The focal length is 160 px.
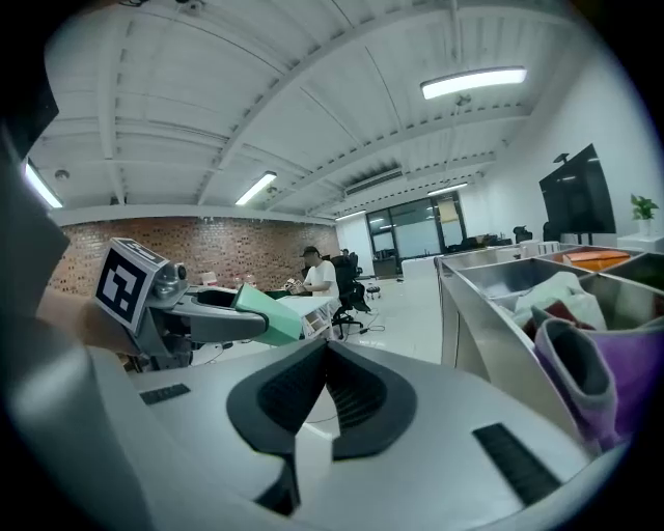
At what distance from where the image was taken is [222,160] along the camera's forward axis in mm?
1566

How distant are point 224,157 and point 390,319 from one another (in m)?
3.248

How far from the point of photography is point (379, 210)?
4.331m

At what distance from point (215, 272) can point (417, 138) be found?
13.546 feet

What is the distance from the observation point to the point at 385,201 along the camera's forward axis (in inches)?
166.02

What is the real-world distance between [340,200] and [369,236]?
1386mm

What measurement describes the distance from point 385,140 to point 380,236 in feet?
9.240

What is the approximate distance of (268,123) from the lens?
1.430 m

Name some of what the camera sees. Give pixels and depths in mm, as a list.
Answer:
- cup (271,316): 164 mm

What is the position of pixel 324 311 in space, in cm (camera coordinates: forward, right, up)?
(150.4, -2.6, -49.2)

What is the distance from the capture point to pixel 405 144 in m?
2.161

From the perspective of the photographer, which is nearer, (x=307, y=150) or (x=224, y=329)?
(x=224, y=329)

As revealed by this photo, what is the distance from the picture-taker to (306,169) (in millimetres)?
2693

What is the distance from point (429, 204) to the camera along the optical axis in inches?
149.32

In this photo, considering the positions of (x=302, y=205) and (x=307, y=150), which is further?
(x=302, y=205)

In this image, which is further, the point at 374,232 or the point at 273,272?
the point at 374,232

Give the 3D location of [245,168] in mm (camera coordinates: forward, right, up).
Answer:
(2154, -1318, 1513)

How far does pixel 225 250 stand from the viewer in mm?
2862
